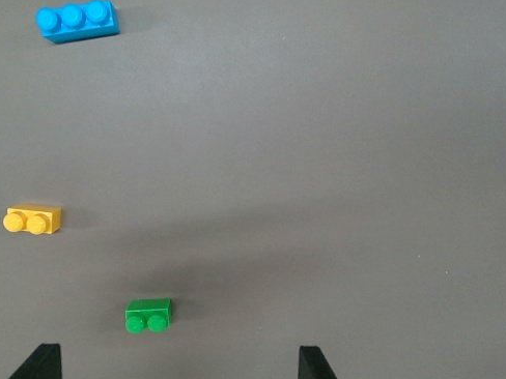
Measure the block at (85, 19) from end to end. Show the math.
Actual size ≈ 9.7 cm
Endpoints: (38, 27), (115, 15)
Apparent size = √((115 - 38)² + (27 - 15)²) = 78 px
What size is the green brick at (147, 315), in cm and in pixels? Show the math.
Actual size ≈ 6.6 cm
Endpoints: (125, 316), (171, 314)
Apparent size = √((171 - 125)² + (316 - 314)²) = 46 px
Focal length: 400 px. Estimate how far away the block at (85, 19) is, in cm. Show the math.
Depth = focal length · actual size / apparent size = 400 · 9.7 / 78 = 49.7 cm
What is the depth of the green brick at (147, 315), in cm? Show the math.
Depth = focal length · actual size / apparent size = 400 · 6.6 / 46 = 57.4 cm
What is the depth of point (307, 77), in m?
0.562
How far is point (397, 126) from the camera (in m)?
0.576
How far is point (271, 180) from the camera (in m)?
0.589
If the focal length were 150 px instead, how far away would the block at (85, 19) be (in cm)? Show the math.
Depth = focal length · actual size / apparent size = 150 · 9.7 / 78 = 18.7 cm
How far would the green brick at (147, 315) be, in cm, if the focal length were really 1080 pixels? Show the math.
Depth = focal length · actual size / apparent size = 1080 · 6.6 / 46 = 155.0 cm
